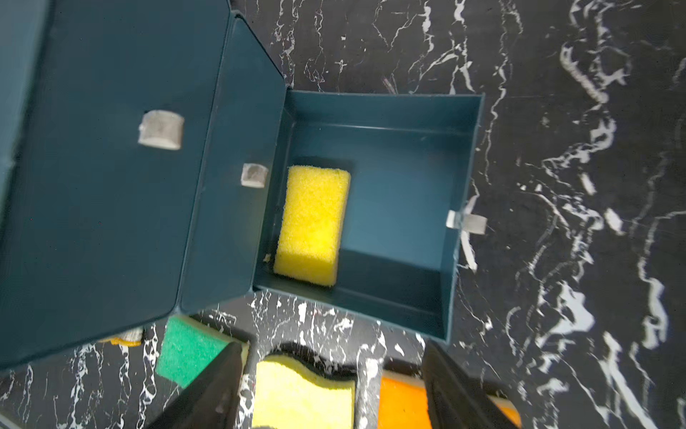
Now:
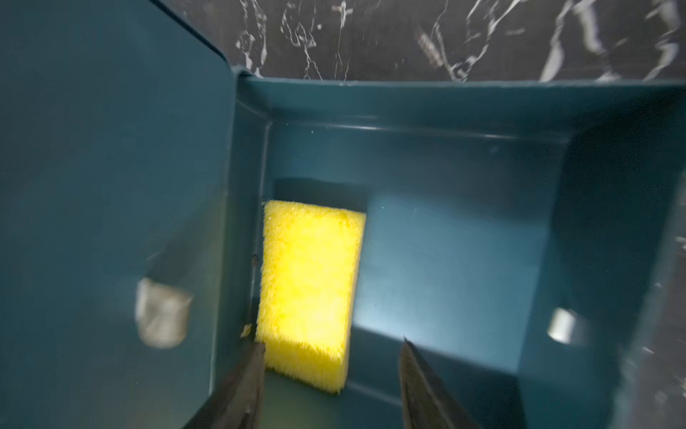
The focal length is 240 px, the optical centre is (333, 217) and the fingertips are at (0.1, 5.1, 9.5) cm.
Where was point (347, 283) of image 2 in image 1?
[338, 213]
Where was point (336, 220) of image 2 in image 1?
[332, 175]
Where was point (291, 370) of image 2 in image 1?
[299, 274]
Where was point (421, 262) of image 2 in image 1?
[384, 205]
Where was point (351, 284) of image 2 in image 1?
[340, 214]
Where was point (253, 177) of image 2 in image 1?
[281, 154]
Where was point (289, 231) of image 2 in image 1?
[303, 183]
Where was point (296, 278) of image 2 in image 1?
[306, 212]
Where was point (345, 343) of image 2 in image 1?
[335, 252]
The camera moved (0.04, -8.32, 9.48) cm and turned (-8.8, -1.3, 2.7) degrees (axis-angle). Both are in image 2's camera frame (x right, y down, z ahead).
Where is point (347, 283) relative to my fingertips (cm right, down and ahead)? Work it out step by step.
Same point in image 1: (338, 213)
Lens distortion: small
Without the rotation = (338, 213) rotated by (8.8, 1.3, -2.7) degrees = (342, 175)
Parallax in y = 175 - 283 = -108 px
Pixels from centre = 175 - 217 = -42 px
Depth = (focal length * move down - pixels from centre * move ahead) / parallax = (240 * (-8.32) - (-42) * 9.48) / (-108) = (-1996.8 - (-398.16)) / (-108) = -1598.64 / (-108) = 14.8 cm
Right of the camera ~ 0.9 cm
Down from the camera ~ 3.8 cm
Offset = (right, down, depth) - fingertips = (0.9, 3.8, 14.8) - (0.1, 5.1, 9.5) = (0.8, -1.3, 5.3) cm
Between the fingers? no
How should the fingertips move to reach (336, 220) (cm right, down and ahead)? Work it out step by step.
Same point in image 1: (332, 175)
Lens distortion: small
Without the rotation = (332, 175) rotated by (8.8, 1.3, -2.7) degrees = (335, 136)
Parallax in y = 136 - 220 = -84 px
Pixels from centre = 136 - 217 = -81 px
Depth = (focal length * move down - pixels from centre * move ahead) / parallax = (240 * (-8.32) - (-81) * 9.48) / (-84) = (-1996.8 - (-767.88)) / (-84) = -1228.92 / (-84) = 14.6 cm
Right of the camera = (x - centre x) * depth / focal length = (336 - 333) * 14.6 / 240 = 0.2 cm
Down from the camera = (y - centre y) * depth / focal length = (220 - 217) * 14.6 / 240 = 0.2 cm
Offset = (right, down, depth) - fingertips = (0.2, 0.2, 14.6) - (0.1, 5.1, 9.5) = (0.1, -4.9, 5.1) cm
Between the fingers? no
